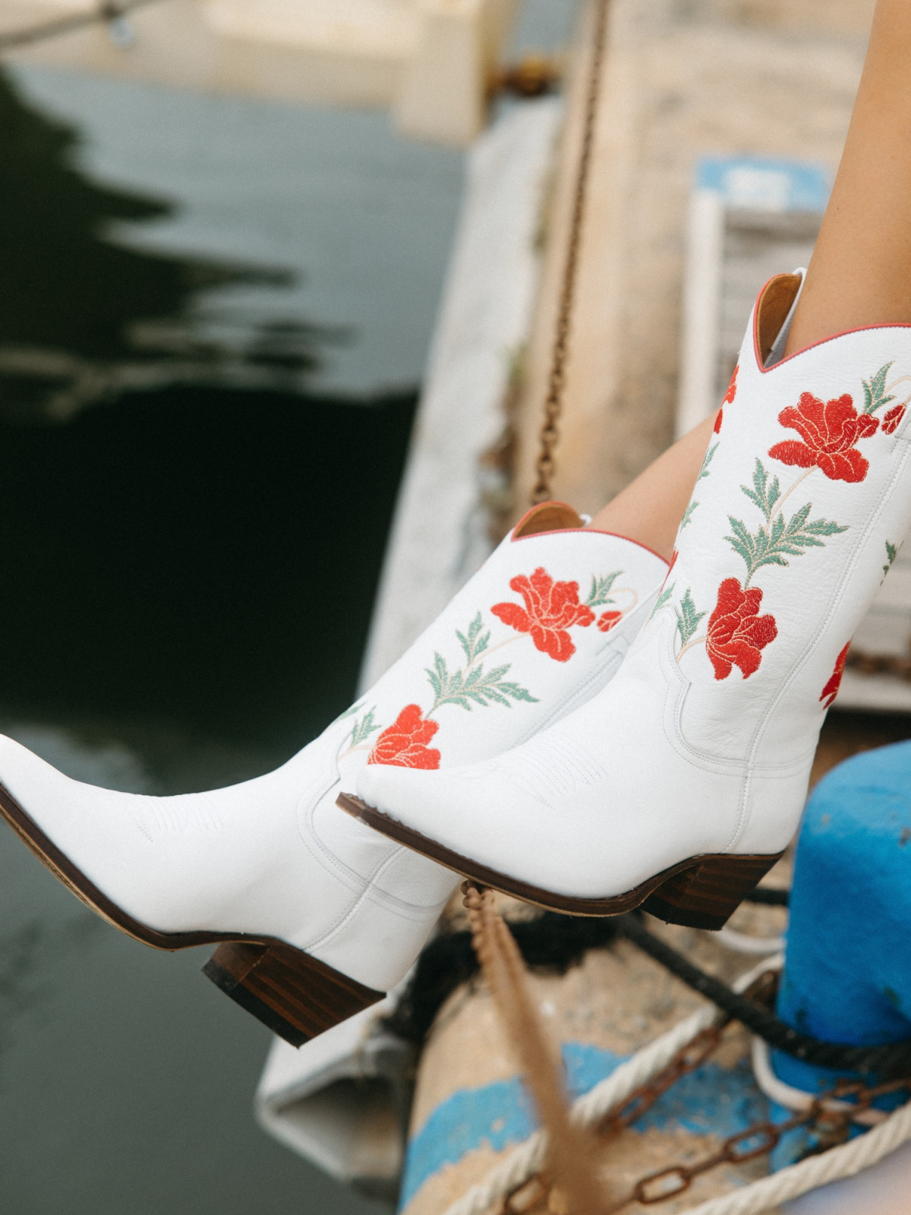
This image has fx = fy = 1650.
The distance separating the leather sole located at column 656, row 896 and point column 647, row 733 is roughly 0.110 m.
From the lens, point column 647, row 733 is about 0.976 m away.
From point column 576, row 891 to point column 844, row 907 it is 0.273 m.
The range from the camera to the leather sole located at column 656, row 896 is 1.015 m.
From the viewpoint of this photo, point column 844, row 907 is 1.124 m away.
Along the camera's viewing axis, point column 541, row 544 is 1.067 m out.
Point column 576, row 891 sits 0.939 m from the camera.
